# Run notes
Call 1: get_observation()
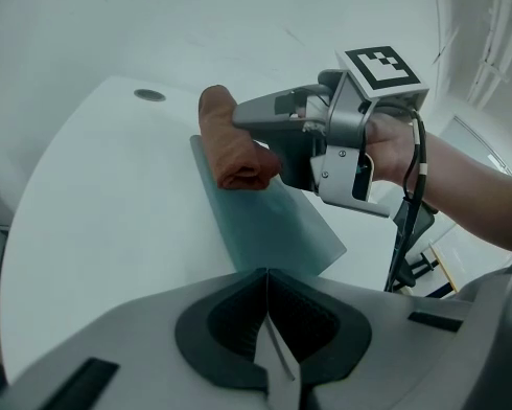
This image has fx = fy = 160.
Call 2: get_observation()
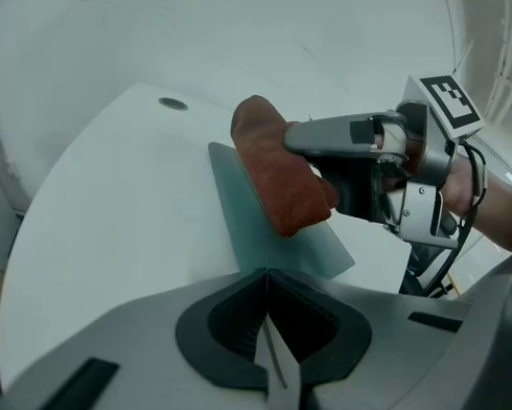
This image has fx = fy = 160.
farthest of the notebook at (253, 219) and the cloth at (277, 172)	the notebook
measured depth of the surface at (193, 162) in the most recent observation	19.6 centimetres
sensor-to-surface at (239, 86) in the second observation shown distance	42.3 centimetres
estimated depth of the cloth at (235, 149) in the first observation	15.4 centimetres
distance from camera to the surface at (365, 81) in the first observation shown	8.1 centimetres
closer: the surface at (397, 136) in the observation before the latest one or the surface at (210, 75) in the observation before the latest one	the surface at (397, 136) in the observation before the latest one
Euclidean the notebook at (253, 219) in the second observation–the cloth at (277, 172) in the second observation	6.0 centimetres
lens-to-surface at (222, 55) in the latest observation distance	33.9 centimetres
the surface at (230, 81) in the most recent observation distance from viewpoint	40.6 centimetres
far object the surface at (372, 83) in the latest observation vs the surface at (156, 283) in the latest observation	the surface at (372, 83) in the latest observation
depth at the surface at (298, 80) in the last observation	45.5 centimetres
